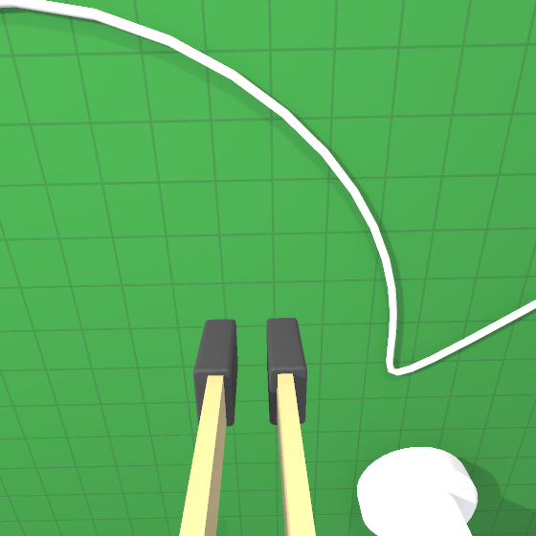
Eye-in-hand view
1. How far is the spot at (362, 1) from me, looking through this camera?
About 18 cm.
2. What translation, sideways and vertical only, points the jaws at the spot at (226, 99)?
It needs 1 cm to the left and 7 cm up.
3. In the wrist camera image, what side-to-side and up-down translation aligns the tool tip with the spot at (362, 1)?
Shift 5 cm to the right and 11 cm up.
